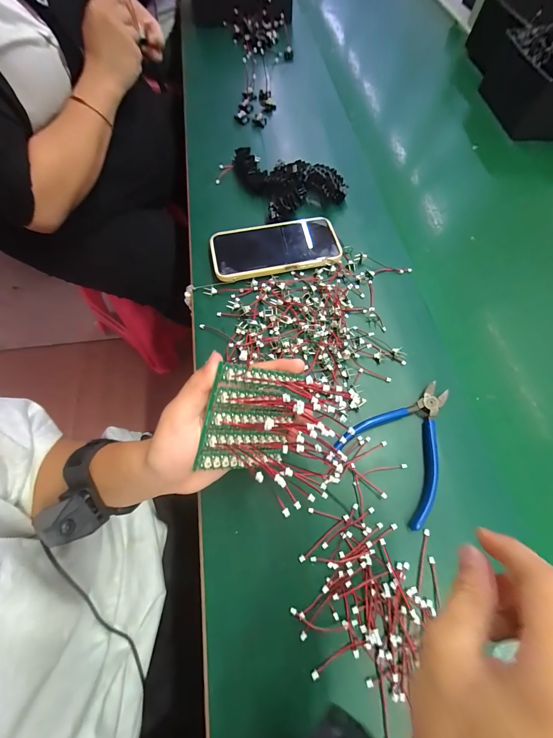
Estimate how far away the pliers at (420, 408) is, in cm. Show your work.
Edge pixels: (340, 437), (423, 527)
Real size across the view ≈ 12.5 cm
Size in the image = √((423 − 340)² + (527 − 437)²) = 122 px
Focal length ≈ 300 px
Distance = focal length × real size / size in the image = 300 × 12.5 / 122 = 30.7 cm
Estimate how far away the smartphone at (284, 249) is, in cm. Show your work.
Edge pixels: (211, 259), (337, 238)
Real size across the view ≈ 17.2 cm
Size in the image = √((337 − 211)² + (259 − 238)²) = 128 px
Distance = focal length × real size / size in the image = 300 × 17.2 / 128 = 40.3 cm
